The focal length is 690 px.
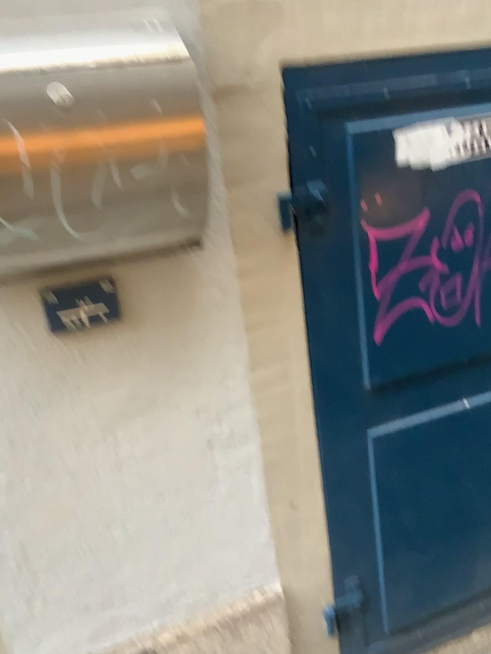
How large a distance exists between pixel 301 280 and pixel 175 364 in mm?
265

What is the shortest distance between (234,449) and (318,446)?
0.17 m

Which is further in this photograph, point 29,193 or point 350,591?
point 350,591

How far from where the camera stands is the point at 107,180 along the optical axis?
3.09 ft

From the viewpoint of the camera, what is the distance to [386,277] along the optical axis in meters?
1.27

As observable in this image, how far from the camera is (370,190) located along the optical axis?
1.21 metres

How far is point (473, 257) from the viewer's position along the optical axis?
1.33 m

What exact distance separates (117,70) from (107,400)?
512 mm

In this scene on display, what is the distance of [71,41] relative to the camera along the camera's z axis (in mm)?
961

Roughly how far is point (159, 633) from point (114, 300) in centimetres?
64

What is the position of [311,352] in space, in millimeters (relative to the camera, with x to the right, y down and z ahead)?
(121, 45, 1259)

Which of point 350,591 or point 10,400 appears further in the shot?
point 350,591

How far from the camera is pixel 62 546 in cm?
118

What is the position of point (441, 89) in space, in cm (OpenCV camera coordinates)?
(35, -42, 122)

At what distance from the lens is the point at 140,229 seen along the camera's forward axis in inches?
39.8

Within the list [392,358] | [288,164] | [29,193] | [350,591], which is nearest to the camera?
[29,193]

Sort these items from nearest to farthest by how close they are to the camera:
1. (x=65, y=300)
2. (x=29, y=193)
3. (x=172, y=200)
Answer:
(x=29, y=193) → (x=172, y=200) → (x=65, y=300)

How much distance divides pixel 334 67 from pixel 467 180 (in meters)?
0.34

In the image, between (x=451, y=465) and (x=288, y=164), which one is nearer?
(x=288, y=164)

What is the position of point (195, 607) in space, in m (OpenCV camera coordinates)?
(-0.09, 0.53, 1.31)

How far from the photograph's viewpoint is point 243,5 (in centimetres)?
106

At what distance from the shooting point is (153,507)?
4.01 feet

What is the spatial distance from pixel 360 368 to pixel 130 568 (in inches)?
21.7
